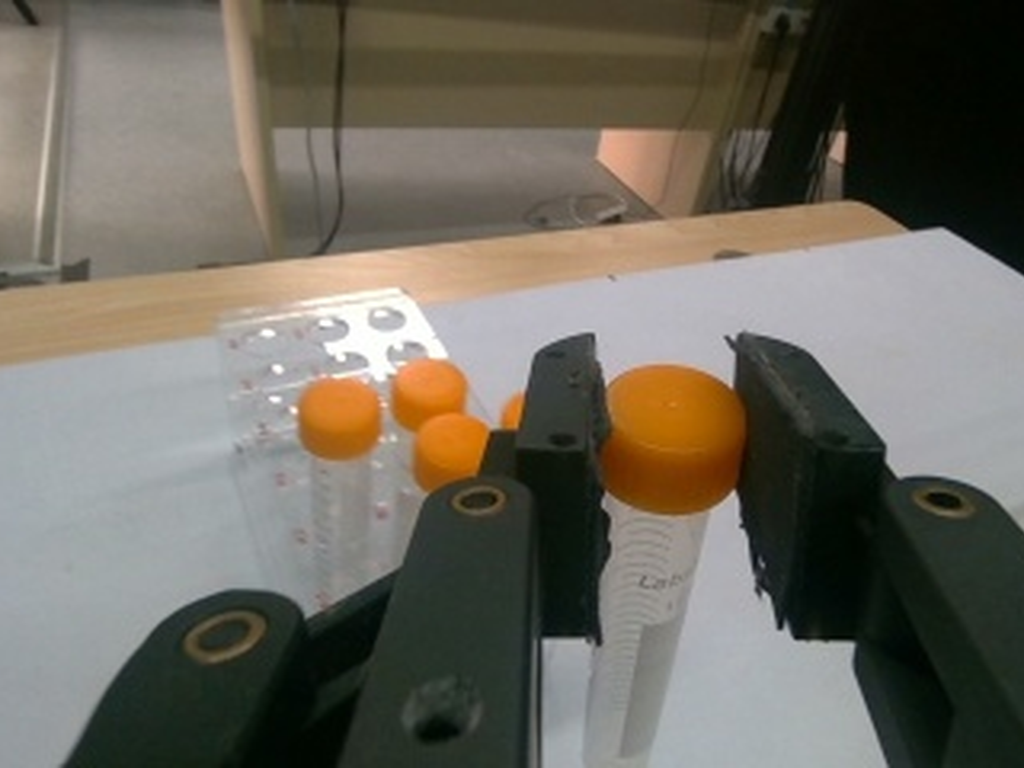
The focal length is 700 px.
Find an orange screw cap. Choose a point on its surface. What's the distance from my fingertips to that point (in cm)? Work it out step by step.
Where the fingertips would meet: pixel (653, 430), depth ~ 11.4 cm
Orange screw cap: pixel (676, 414), depth ~ 10.2 cm
Forward = object depth - fingertip depth = 10.2 - 11.4 = -1.2 cm
Right of the fingertips ~ 0.3 cm
Down from the fingertips ~ -0.3 cm
Straight-line distance = sqrt(forward**2 + right**2 + down**2) = sqrt((-1.2)**2 + 0.3**2 + (-0.3)**2) = 1.3 cm
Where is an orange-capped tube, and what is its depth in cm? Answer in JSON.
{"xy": [452, 436], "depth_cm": 17.7}
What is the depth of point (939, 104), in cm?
130.3
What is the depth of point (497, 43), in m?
1.474
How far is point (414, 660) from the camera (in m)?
0.052
